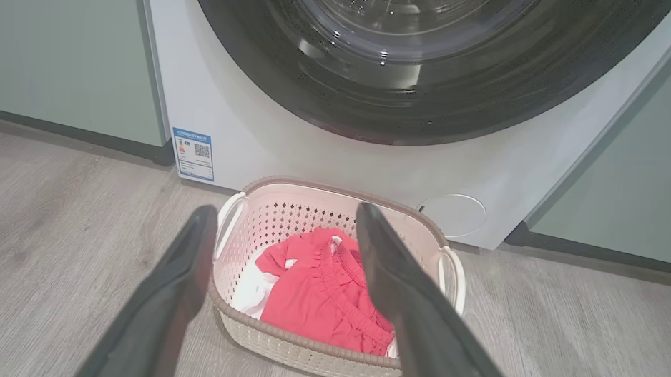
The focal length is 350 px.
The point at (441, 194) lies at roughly 59.9cm from the camera.
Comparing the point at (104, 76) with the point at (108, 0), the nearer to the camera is the point at (108, 0).
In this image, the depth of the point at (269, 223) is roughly 57.1cm.
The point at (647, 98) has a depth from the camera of 46.8cm.
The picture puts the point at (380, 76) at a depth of 44.7cm.
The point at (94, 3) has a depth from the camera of 45.6cm.
